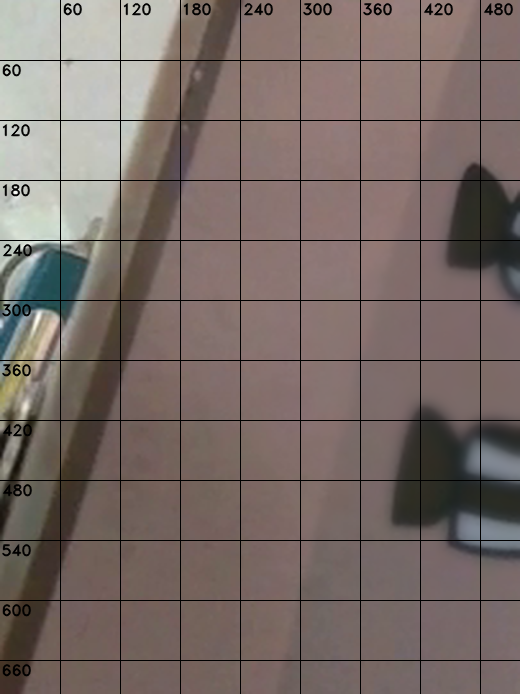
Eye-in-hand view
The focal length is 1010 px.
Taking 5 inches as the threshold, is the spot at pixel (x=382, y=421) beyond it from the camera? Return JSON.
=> {"answer": false}
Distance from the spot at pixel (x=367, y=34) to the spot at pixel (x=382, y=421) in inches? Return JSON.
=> {"answer_in": 1.0}
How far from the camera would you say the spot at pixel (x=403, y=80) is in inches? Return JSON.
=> {"answer_in": 2.5}
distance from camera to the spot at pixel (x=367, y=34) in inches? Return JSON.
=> {"answer_in": 2.5}
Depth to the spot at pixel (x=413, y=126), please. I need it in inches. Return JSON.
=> {"answer_in": 2.4}
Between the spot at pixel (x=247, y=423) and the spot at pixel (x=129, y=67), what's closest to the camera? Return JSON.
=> {"answer": "spot at pixel (x=247, y=423)"}
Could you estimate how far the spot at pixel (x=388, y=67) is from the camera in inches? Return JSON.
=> {"answer_in": 2.5}
